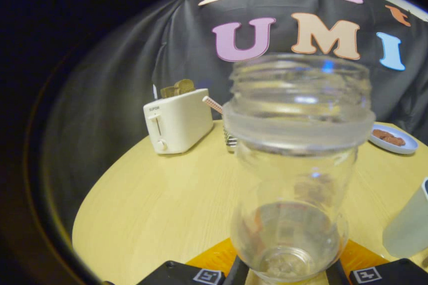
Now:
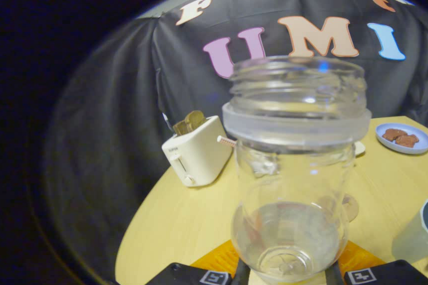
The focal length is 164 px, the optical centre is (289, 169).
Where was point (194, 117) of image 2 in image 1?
[184, 84]
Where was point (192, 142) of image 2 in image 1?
[175, 105]
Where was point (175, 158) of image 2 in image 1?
[153, 117]
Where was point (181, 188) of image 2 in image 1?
[151, 154]
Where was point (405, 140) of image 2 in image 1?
[392, 140]
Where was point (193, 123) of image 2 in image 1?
[182, 89]
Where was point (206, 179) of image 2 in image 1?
[180, 146]
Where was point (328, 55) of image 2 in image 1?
[330, 54]
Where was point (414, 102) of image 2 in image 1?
[403, 113]
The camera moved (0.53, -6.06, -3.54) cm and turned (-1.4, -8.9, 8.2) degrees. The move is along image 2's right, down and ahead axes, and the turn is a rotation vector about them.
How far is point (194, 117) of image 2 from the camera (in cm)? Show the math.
In image 1: (184, 84)
Lens distortion: too large to triangulate
Estimated depth ≈ 39.3 cm
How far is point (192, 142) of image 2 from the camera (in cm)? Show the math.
In image 1: (175, 105)
Lens distortion: too large to triangulate
Estimated depth ≈ 32.9 cm
